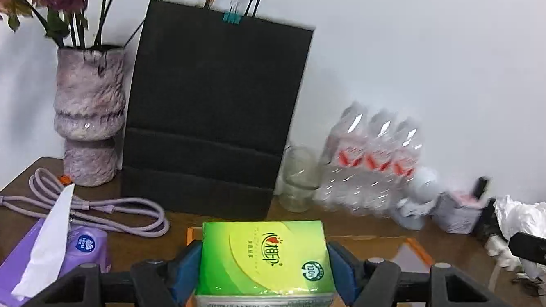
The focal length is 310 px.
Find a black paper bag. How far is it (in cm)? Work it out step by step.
Position in the image: (215, 110)
Endpoints: (129, 94), (289, 131)
Size in the image = sqrt((289 - 129)**2 + (131 - 94)**2) = 164 px
Actual size ~ 25.0 cm
Depth = focal length * actual size / size in the image = 310 * 25.0 / 164 = 47.3 cm
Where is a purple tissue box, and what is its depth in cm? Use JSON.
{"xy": [51, 266], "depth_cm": 21.3}
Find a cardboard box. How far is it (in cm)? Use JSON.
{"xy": [371, 246], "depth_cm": 42.7}
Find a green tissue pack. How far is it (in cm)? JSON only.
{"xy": [264, 258], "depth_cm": 13.2}
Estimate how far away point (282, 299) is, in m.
0.122
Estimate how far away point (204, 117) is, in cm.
45.0
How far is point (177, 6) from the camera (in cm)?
38.5
